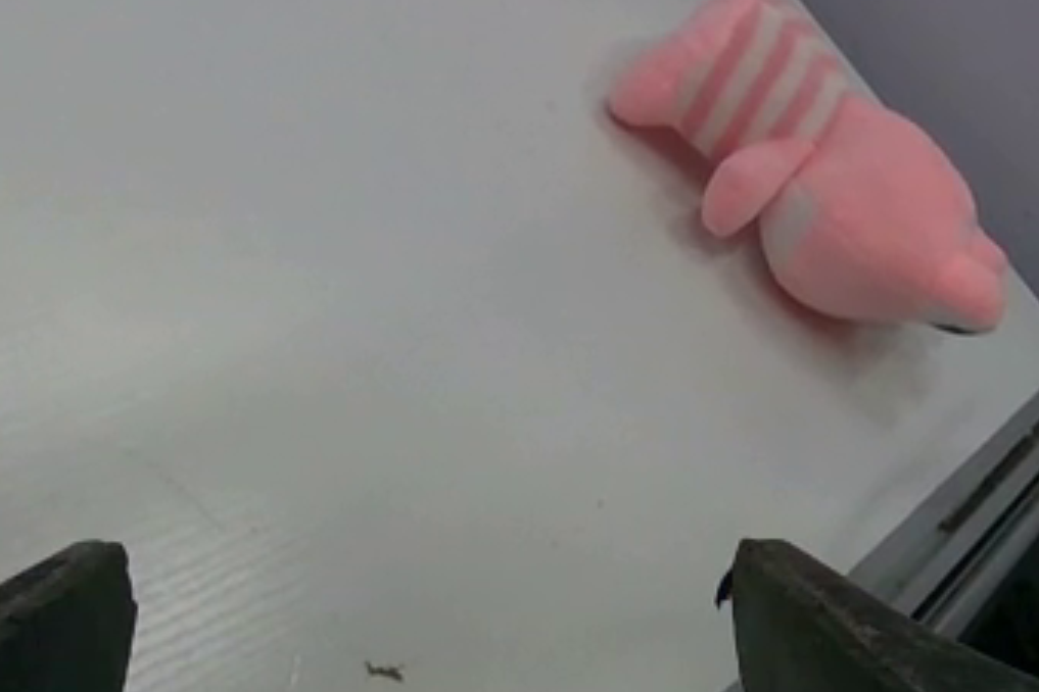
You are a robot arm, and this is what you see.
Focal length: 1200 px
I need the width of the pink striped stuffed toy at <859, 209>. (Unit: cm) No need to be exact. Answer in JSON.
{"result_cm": 8}

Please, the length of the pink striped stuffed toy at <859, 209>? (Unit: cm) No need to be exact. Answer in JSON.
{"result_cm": 18}

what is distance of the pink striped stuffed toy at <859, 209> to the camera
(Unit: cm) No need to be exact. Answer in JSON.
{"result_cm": 51}

